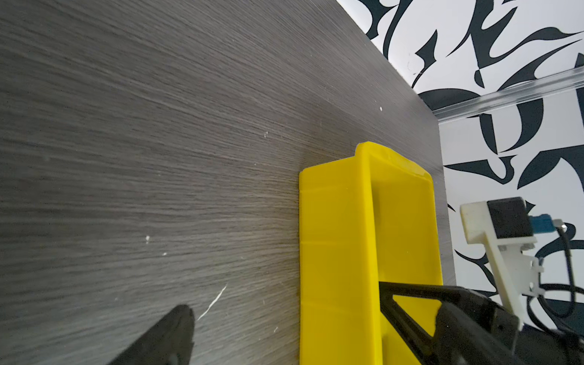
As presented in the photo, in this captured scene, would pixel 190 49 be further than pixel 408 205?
No

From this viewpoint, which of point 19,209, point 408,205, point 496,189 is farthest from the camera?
point 496,189

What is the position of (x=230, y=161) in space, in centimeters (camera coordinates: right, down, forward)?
(-4.4, -1.4, 18.6)

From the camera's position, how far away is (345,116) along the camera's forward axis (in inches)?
12.73

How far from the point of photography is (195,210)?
16.2cm

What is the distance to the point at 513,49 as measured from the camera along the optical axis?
48.0 centimetres

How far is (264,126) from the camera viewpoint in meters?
0.215

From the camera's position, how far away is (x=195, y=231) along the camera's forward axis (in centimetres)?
16.1

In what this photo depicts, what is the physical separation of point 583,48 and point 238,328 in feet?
2.535

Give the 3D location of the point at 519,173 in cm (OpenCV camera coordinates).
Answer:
(57.3, -2.2, 59.4)

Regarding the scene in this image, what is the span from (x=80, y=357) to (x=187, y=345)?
60 mm

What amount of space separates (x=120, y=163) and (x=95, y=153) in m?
0.011

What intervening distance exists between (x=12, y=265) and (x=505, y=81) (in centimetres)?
82.4

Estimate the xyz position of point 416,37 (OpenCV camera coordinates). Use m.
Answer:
(0.234, -0.254, 0.455)

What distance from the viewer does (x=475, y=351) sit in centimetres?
7.0

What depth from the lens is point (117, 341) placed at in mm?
127

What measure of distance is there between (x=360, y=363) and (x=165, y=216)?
0.505 feet

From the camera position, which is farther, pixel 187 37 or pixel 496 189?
pixel 496 189

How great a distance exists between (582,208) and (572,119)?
19.0 cm

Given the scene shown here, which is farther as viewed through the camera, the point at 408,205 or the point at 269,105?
the point at 408,205

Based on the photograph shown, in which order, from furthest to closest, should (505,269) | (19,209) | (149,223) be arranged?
(505,269)
(149,223)
(19,209)

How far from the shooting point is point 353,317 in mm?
177

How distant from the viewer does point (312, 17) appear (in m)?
0.298
